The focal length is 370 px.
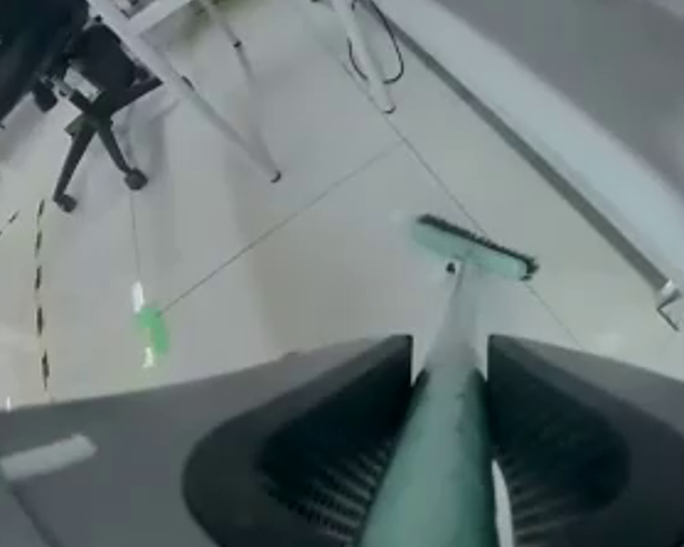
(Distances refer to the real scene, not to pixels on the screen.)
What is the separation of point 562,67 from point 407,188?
0.414 m

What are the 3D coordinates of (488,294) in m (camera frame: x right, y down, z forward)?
(0.267, 0.048, 0.670)

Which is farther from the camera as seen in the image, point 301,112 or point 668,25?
point 301,112

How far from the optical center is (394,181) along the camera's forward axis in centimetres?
81.2

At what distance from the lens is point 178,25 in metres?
1.533

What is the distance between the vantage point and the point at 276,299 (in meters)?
0.855

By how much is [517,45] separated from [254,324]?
805 millimetres

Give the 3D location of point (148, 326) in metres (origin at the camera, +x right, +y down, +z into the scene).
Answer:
(-0.496, 0.150, 0.992)

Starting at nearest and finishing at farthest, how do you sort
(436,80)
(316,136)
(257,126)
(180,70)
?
(436,80)
(316,136)
(257,126)
(180,70)

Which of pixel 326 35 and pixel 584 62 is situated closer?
pixel 584 62

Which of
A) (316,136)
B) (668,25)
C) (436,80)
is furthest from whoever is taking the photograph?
(316,136)

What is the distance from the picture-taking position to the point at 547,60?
1.733ft

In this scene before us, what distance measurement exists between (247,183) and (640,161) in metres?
0.910

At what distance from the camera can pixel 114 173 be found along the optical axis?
1.284m

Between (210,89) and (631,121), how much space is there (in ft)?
4.221

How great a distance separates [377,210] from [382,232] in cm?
5.4

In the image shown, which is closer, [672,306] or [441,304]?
[672,306]

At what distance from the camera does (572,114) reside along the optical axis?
487 millimetres

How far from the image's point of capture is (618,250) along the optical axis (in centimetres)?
57.3

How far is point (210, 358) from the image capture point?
2.912 feet

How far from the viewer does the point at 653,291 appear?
20.93 inches

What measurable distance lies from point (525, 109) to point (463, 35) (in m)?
0.234

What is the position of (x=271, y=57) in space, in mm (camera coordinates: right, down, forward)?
(-271, -700, 1140)
